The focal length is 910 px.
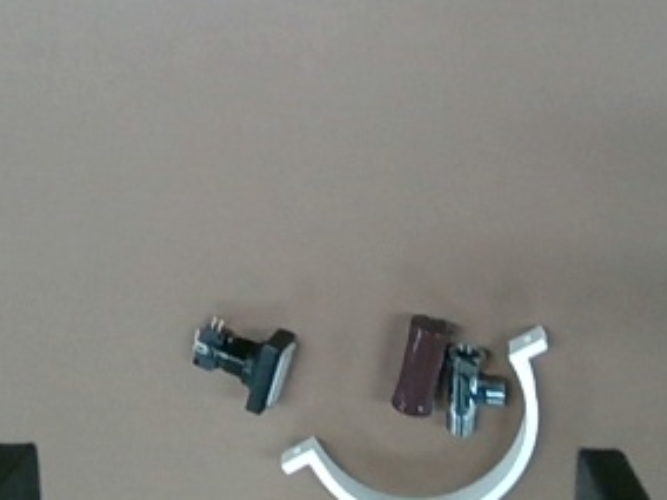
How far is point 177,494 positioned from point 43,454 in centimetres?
10.0

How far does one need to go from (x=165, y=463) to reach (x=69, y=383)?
0.088m

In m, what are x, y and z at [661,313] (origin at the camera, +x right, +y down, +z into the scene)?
(0.215, 0.041, 0.597)

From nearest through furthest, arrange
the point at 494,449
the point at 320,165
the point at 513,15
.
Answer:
the point at 513,15, the point at 320,165, the point at 494,449

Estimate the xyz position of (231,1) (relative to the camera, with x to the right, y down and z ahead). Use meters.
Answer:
(-0.065, -0.159, 0.570)

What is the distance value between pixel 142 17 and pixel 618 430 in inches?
16.51

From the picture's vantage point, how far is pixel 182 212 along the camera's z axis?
0.613 meters

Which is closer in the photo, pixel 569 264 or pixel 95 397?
pixel 569 264

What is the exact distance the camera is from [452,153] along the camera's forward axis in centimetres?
58.3

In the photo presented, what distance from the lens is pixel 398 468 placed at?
0.647 m

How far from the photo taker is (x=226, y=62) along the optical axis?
1.908 feet

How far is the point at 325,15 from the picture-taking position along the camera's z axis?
0.567 m

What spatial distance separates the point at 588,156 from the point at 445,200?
3.78 inches

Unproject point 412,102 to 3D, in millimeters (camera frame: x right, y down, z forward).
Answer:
(51, -95, 576)

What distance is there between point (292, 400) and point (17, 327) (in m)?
0.198

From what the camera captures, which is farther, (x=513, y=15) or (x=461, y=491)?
(x=461, y=491)

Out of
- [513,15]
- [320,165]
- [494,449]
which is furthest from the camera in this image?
[494,449]

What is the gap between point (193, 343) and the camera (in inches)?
25.13

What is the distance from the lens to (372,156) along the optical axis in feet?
1.932

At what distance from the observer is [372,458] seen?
0.648 meters

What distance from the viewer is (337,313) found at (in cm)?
62.1

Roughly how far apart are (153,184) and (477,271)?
0.222 metres

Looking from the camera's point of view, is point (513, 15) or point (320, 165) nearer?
point (513, 15)
